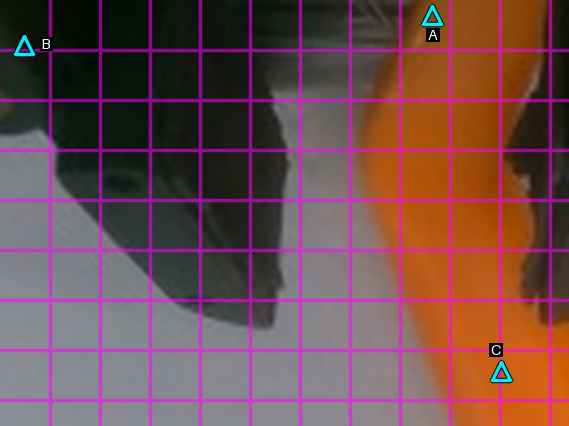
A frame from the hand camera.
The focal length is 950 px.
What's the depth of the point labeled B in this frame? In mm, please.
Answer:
68
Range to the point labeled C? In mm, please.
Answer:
115
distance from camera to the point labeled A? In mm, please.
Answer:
96
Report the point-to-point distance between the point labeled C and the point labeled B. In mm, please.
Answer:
71
